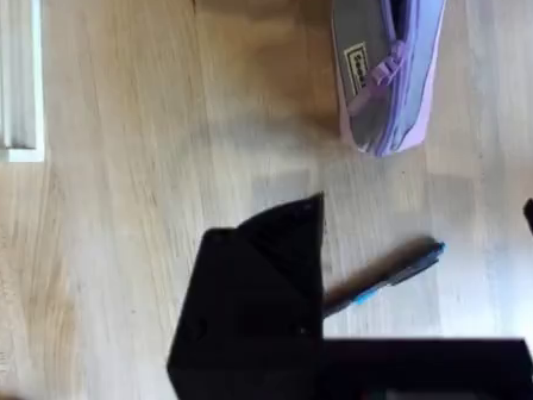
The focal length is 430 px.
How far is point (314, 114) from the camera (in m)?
0.374
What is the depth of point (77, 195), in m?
0.378
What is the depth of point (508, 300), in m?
0.388
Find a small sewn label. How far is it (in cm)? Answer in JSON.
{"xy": [355, 54], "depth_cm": 31.4}
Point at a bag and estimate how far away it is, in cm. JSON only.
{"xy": [389, 2], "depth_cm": 27.3}
